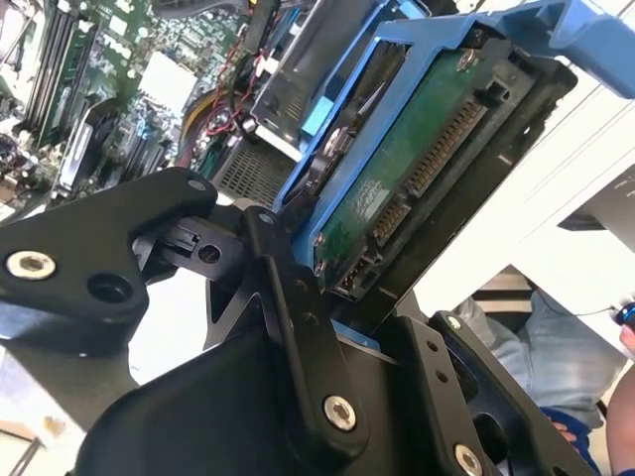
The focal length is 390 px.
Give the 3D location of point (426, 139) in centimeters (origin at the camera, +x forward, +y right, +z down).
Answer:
(9.8, 2.8, -2.4)

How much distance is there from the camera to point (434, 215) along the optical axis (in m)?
0.10

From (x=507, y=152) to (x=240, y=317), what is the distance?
75mm

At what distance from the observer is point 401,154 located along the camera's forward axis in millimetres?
106

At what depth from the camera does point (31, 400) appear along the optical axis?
6.1 centimetres

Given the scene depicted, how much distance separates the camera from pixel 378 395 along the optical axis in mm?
86

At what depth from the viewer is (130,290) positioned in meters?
0.07

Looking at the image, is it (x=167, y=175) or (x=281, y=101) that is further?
(x=281, y=101)

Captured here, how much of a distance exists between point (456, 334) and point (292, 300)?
59 mm

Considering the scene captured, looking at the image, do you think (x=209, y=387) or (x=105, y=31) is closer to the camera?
(x=209, y=387)

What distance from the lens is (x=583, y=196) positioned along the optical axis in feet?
1.49

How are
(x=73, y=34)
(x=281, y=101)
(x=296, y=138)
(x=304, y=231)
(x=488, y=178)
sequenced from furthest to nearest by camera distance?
(x=73, y=34), (x=281, y=101), (x=296, y=138), (x=304, y=231), (x=488, y=178)

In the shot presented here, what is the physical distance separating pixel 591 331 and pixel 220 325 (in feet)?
3.34

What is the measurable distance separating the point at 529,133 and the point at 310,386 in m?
0.07

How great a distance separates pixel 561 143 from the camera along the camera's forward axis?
421 mm

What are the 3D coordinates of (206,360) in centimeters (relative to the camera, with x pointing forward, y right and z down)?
(7.2, -2.0, 2.3)

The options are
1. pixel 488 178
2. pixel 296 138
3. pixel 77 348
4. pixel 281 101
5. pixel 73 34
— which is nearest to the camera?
pixel 77 348

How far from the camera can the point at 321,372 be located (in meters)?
0.07

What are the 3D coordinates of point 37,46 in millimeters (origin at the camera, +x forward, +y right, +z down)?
(376, -270, -184)

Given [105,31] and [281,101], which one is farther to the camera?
[105,31]

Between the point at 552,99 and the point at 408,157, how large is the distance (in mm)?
34

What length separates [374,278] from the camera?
4.33 inches

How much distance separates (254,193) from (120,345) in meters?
0.26
